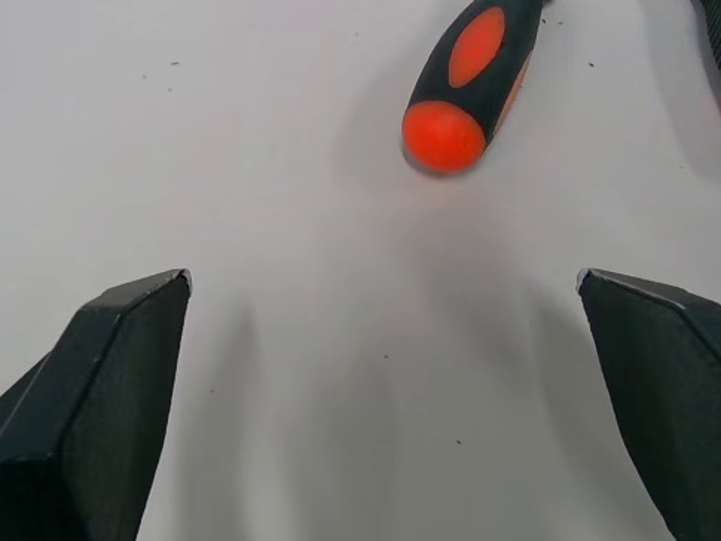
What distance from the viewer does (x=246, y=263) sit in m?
0.146

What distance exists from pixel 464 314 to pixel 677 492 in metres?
0.063

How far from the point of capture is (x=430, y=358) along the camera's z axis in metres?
0.131

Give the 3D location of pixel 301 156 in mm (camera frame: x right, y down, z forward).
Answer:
(-16, -31, 159)

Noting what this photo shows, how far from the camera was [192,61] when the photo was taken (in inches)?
7.07

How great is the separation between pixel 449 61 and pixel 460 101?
0.013 m

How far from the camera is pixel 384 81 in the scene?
16.7cm

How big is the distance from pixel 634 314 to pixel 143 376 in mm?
71

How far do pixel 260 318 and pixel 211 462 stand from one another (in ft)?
0.111

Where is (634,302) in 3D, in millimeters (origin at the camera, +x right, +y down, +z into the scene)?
(40, 5, 88)

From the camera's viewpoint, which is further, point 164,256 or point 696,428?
point 164,256

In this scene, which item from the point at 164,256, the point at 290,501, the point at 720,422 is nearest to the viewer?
the point at 720,422

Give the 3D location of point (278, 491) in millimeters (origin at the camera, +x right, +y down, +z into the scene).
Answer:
(-17, 46, 122)

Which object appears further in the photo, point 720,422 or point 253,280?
point 253,280

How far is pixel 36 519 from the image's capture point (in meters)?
0.060

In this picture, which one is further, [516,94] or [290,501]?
[516,94]

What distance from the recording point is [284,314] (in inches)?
5.48

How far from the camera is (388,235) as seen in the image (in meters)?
0.145

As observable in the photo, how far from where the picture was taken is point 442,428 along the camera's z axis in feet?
0.406

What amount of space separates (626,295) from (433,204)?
2.53 inches

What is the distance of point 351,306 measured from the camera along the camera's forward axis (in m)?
0.138

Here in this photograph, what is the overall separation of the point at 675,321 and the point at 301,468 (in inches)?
3.09

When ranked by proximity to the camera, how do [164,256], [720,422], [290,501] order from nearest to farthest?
[720,422] → [290,501] → [164,256]
